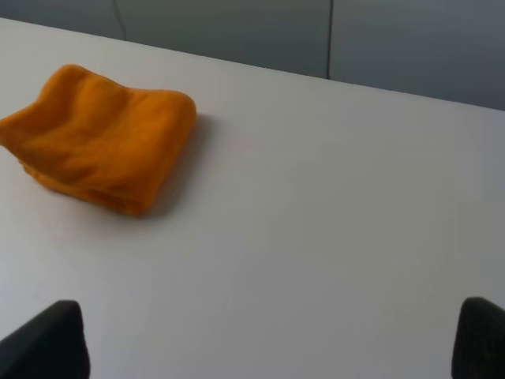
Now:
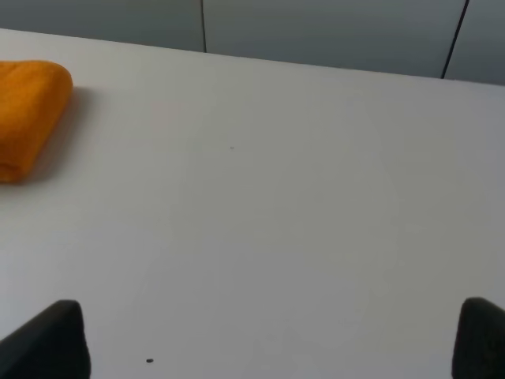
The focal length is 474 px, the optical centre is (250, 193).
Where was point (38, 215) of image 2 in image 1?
[155, 254]
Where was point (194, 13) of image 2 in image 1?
[321, 31]
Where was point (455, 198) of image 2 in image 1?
out of view
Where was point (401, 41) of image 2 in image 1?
out of view
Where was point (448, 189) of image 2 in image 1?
out of view
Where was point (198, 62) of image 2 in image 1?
[321, 93]
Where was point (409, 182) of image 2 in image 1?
out of view
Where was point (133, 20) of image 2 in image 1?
[258, 35]
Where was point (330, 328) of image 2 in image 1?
out of view
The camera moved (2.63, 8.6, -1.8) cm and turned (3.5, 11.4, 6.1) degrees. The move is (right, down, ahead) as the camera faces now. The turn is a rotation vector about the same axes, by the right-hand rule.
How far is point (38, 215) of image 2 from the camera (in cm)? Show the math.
Match in image 1: (155, 254)
Lens distortion: small
With the camera's turn undone = (155, 254) rotated by (-3.5, -11.4, -6.1) degrees = (59, 304)
Disparity in y = 304 - 215 = 89 px
Pixels from centre = 304 - 193 = 111 px
Depth = (focal length * move down - pixels from centre * move ahead) / disparity = (474 * 8.6 - 111 * (-1.8)) / 89 = (4076.4 - (-199.8)) / 89 = 4276.2 / 89 = 48.0 cm
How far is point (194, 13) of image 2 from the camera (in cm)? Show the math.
Match in image 1: (321, 31)
Lens distortion: small
With the camera's turn undone = (321, 31) rotated by (-3.5, -11.4, -6.1) degrees = (210, 62)
Disparity in y = 62 - 13 = 49 px
Pixels from centre = 62 - 193 = -131 px
Depth = (focal length * move down - pixels from centre * move ahead) / disparity = (474 * 8.6 - (-131) * (-1.8)) / 49 = (4076.4 - 235.8) / 49 = 3840.6 / 49 = 78.4 cm
